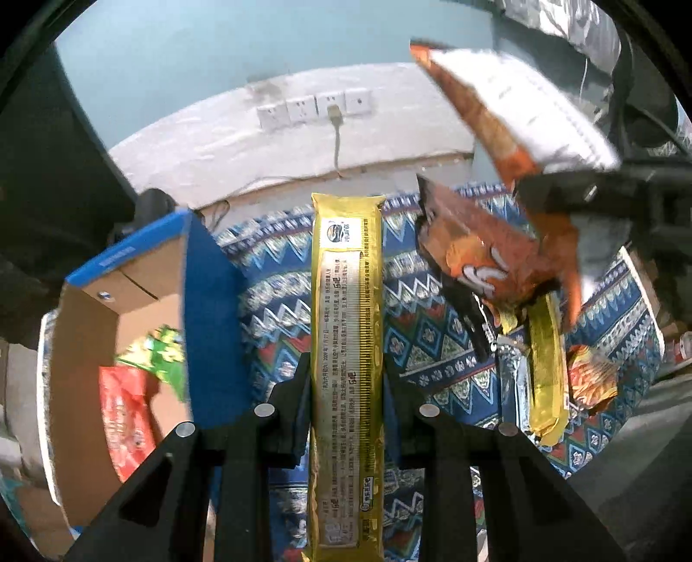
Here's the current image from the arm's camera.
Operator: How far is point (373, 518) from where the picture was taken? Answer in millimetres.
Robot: 85mm
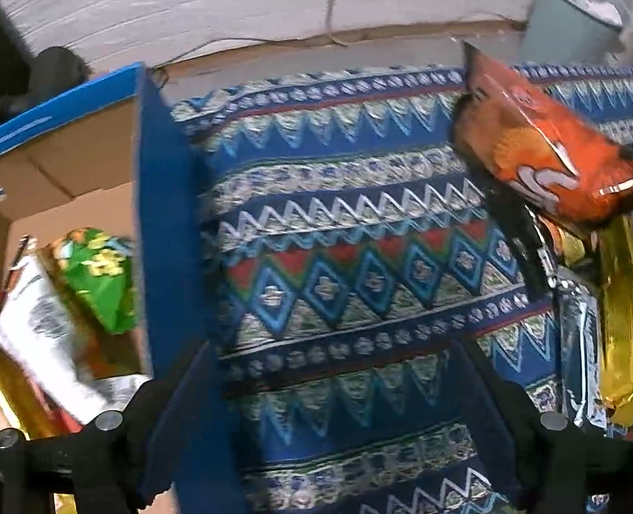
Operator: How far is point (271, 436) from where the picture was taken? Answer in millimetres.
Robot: 216mm
